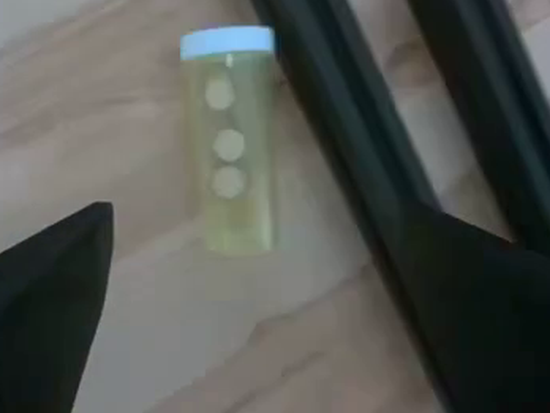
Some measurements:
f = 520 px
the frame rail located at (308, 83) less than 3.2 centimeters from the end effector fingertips No
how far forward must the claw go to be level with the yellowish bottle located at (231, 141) Approx. 2.3 inches
